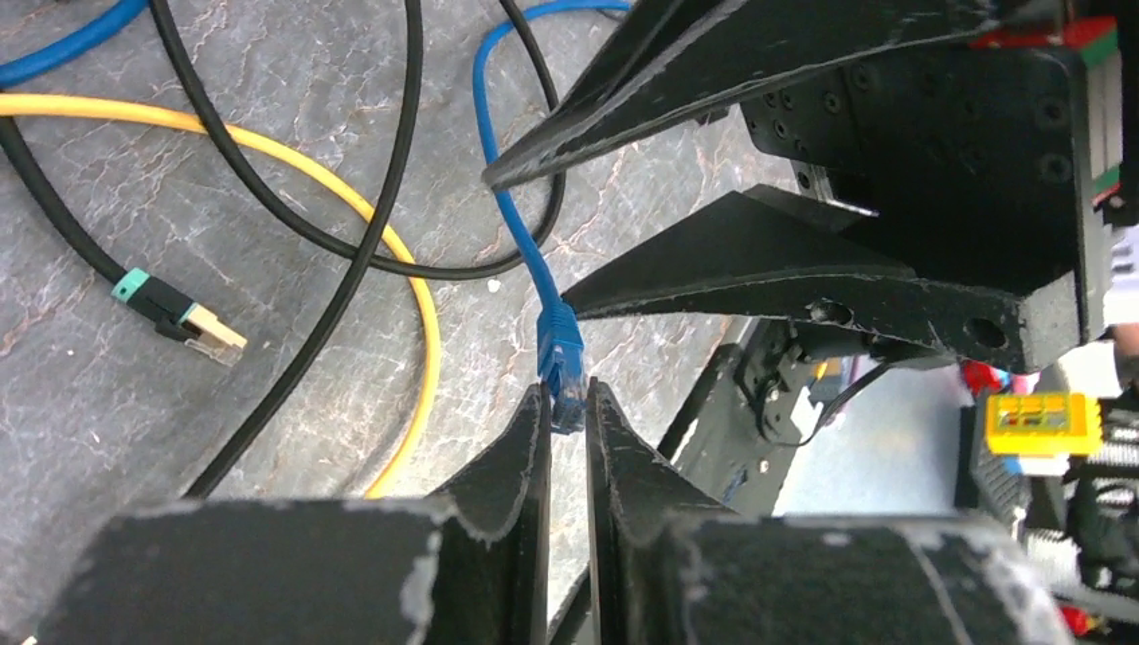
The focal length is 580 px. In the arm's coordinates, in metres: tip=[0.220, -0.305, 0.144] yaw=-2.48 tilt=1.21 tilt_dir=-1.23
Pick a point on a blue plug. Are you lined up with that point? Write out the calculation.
Blue plug: pixel (560, 360)
Spot straight below the gripper: (372, 420)
Offset right in the picture ≈ -0.002 m
Offset up in the picture ≈ 0.009 m
Picture right, in the arm's axes = (cos(yaw), sin(yaw)) = (cos(-2.48), sin(-2.48)) = (-0.789, -0.614)
Picture up, in the arm's axes = (-sin(yaw), cos(yaw)) = (0.614, -0.789)
Move = offset right × picture right + offset up × picture up = -0.002 × (-0.789, -0.614) + 0.009 × (0.614, -0.789) = (0.007, -0.006) m
Goal = tip + move = (0.220, -0.305) + (0.007, -0.006) = (0.227, -0.311) m
Distance to move = √(0.007² + (-0.006)²) = 0.009 m
Lined up (within 0.02 m)? 0.009 < 0.02, so yes
